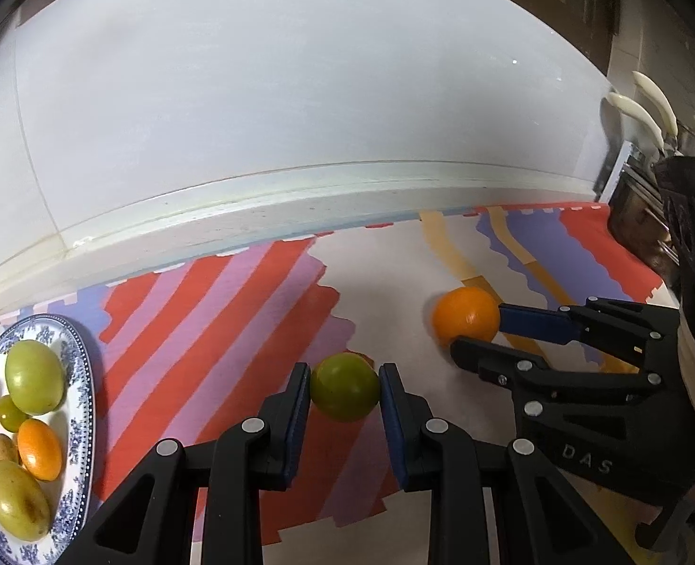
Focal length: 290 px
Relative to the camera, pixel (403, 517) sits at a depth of four inches.
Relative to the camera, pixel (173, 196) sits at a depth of seven inches.
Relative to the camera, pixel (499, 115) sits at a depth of nine inches.
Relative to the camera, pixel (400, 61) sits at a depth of six inches.
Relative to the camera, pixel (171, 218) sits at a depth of seven inches.
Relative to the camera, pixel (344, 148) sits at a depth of eight inches.
